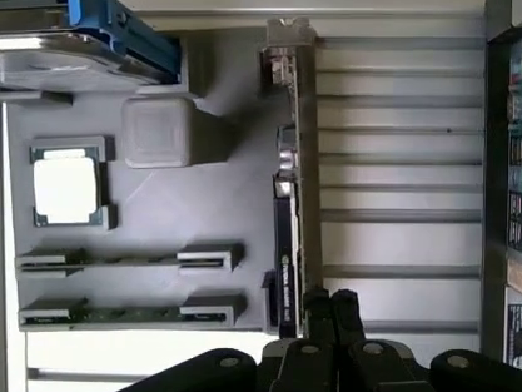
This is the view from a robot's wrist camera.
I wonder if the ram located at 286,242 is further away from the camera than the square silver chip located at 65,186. no
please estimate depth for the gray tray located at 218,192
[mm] ~339 mm
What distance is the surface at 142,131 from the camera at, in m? ~0.202 m
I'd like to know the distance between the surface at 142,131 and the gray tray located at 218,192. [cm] ~14.0 cm
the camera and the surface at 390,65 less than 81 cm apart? yes
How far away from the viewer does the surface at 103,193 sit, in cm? ~34.8 cm
